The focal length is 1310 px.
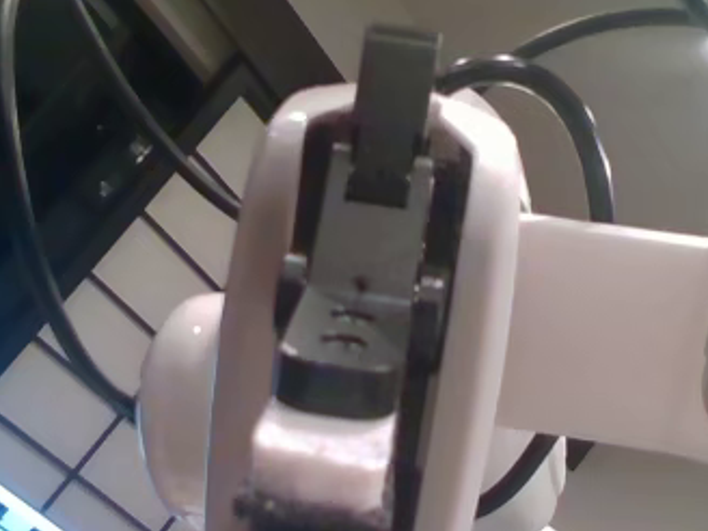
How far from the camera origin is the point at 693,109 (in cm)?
259.2

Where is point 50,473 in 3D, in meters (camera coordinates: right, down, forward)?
(-0.674, 0.462, 2.898)

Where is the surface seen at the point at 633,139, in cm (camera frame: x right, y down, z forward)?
(58.6, -26.2, 280.1)

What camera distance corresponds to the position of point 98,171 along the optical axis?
300.2 centimetres

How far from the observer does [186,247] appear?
3.122 m

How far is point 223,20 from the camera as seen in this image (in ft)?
9.570

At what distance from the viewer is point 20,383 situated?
285.8cm

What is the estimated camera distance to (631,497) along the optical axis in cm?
344.7

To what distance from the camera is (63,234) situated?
2951mm

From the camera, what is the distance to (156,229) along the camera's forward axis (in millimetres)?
3084

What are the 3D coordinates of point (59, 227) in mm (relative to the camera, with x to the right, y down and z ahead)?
(-657, -83, 2952)

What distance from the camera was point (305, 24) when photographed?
2.874m
